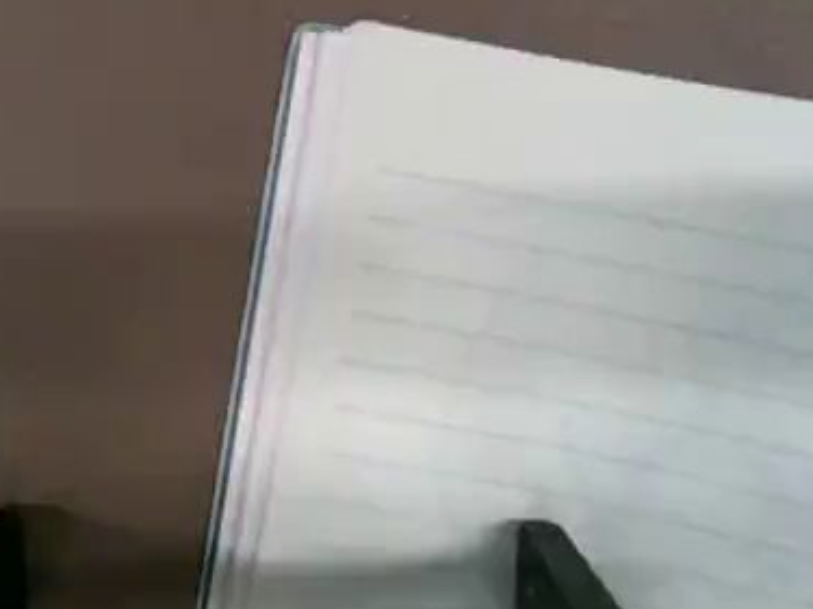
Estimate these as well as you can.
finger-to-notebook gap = 8.0 cm
